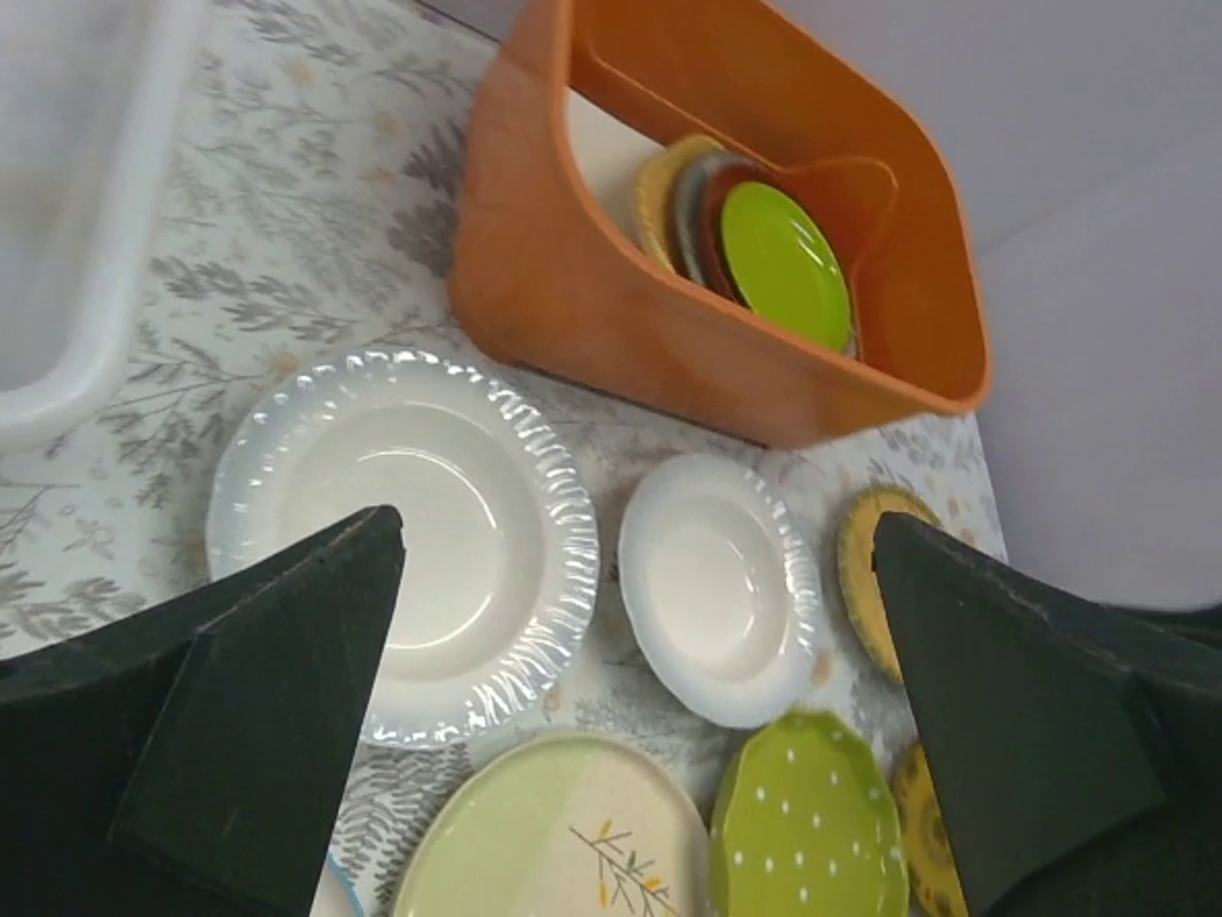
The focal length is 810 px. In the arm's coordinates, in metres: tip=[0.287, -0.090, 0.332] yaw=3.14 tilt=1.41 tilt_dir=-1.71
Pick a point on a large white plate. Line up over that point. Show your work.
Large white plate: at (420, 432)
Spot straight below the gripper: (209, 716)
Error right in the image ≈ 0.068 m
Error up in the image ≈ 0.156 m
Image right, in the arm's axes = (cos(yaw), sin(yaw)) = (cos(3.14), sin(3.14)) = (-1.000, 0.002)
Image up, in the arm's axes = (-sin(yaw), cos(yaw)) = (-0.002, -1.000)
Move = error right · image right + error up · image up = 0.068 · (-1.000, 0.002) + 0.156 · (-0.002, -1.000) = (-0.068, -0.156) m
Goal = tip + move = (0.287, -0.090) + (-0.068, -0.156) = (0.219, -0.246) m
Distance to move = √((-0.068)² + (-0.156)²) = 0.170 m
Lined up to begin with (within 0.02 m)? 0.170 ≥ 0.02, so no
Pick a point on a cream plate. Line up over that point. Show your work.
Cream plate: at (717, 566)
Spot straight below the gripper: (209, 716)
Error right in the image ≈ 0.300 m
Error up in the image ≈ 0.128 m
Image right, in the arm's axes = (cos(yaw), sin(yaw)) = (cos(3.14), sin(3.14)) = (-1.000, 0.002)
Image up, in the arm's axes = (-sin(yaw), cos(yaw)) = (-0.002, -1.000)
Move = error right · image right + error up · image up = 0.300 · (-1.000, 0.002) + 0.128 · (-0.002, -1.000) = (-0.300, -0.127) m
Goal = tip + move = (0.287, -0.090) + (-0.300, -0.127) = (-0.013, -0.217) m
Distance to move = √((-0.300)² + (-0.127)²) = 0.326 m
Lined up to begin with (within 0.02 m)? 0.326 ≥ 0.02, so no
